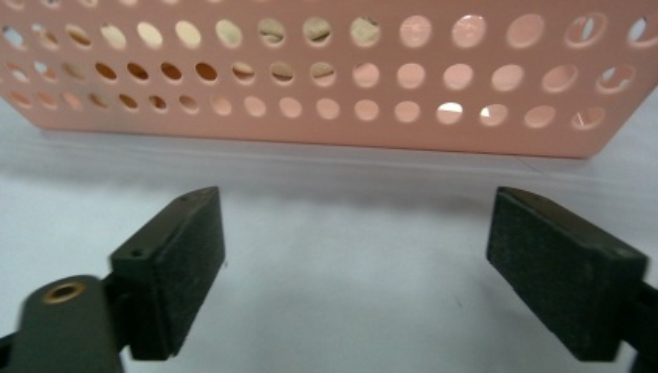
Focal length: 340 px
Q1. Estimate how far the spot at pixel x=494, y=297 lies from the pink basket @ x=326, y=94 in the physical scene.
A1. 8.8 centimeters

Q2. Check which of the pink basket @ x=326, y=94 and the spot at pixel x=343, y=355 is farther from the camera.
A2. the pink basket @ x=326, y=94

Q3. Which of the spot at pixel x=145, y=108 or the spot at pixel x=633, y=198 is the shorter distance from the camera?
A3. the spot at pixel x=633, y=198

